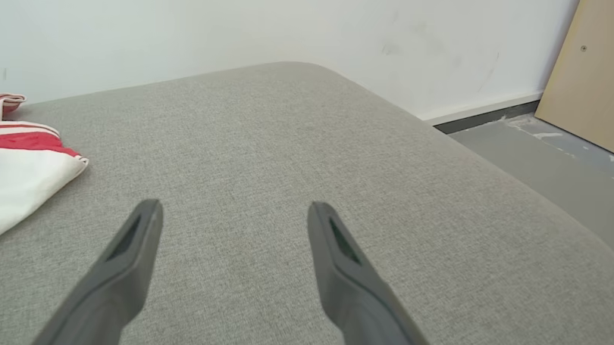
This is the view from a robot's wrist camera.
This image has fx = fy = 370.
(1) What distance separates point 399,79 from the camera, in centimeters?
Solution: ~90.4 cm
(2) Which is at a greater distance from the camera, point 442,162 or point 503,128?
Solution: Point 503,128
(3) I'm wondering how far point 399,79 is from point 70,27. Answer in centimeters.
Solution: ~69.0 cm
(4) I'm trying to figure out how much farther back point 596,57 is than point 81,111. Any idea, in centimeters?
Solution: ~65.9 cm
